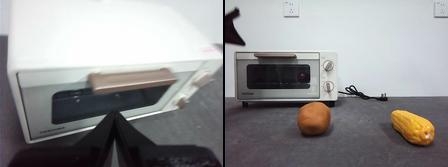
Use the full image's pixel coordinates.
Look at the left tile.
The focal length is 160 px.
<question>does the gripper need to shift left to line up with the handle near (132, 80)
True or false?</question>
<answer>False.</answer>
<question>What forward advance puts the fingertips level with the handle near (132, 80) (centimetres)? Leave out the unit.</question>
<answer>9</answer>
